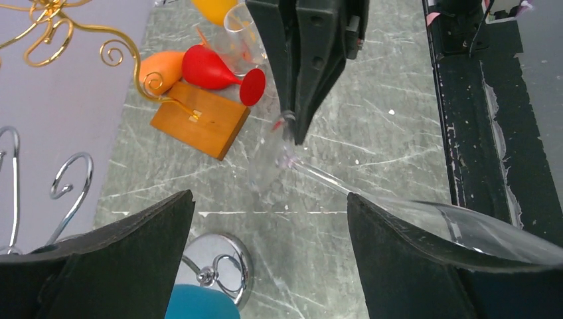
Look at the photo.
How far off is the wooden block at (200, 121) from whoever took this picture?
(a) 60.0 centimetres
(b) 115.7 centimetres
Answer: a
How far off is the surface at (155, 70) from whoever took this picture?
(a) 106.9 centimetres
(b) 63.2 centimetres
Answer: b
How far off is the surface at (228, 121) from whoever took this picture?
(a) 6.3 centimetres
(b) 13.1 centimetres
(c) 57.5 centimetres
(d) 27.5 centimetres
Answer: c
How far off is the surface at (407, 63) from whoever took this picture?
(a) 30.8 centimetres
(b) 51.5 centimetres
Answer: b
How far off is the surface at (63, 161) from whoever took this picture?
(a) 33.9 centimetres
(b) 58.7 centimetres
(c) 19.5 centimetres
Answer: b
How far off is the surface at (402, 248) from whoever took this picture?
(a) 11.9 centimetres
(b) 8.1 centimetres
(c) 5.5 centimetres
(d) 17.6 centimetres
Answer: b
